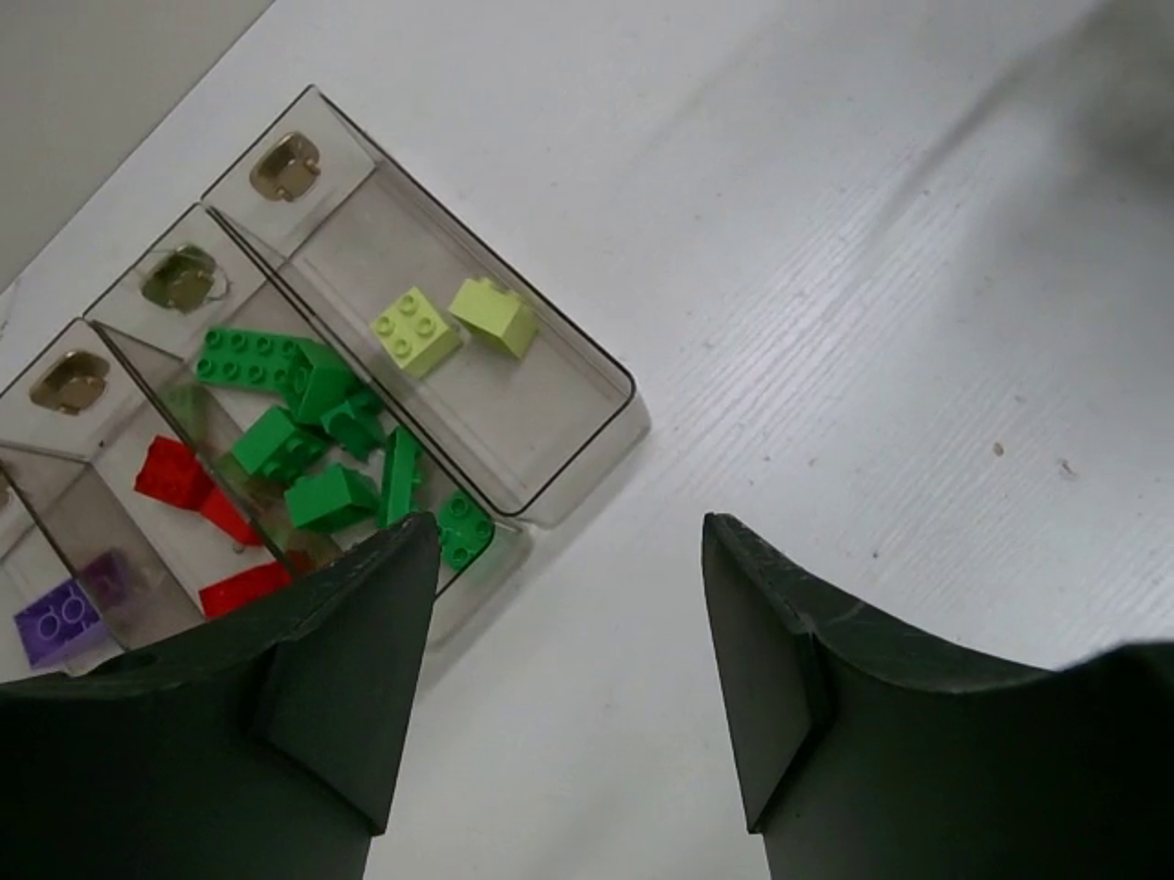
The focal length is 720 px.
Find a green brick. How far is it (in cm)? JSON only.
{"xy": [496, 312], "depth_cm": 33.5}
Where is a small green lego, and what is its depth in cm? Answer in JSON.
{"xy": [417, 338], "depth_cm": 35.4}
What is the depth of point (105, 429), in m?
0.396
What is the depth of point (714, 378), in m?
0.342
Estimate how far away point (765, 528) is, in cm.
32.4
